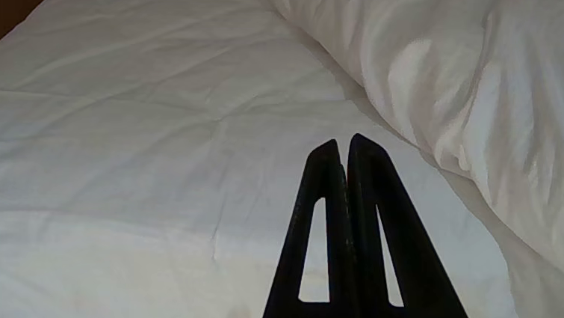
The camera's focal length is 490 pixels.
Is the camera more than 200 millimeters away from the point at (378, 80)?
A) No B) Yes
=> B
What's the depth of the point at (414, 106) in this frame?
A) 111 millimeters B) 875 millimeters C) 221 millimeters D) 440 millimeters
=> D
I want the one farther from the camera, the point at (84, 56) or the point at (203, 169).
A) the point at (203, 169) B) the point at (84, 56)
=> B
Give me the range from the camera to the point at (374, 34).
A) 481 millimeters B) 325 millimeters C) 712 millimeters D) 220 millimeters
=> A
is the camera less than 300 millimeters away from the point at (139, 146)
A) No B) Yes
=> A
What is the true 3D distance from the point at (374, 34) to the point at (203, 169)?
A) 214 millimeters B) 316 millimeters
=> A
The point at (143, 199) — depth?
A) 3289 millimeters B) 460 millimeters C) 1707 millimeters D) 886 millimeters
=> B
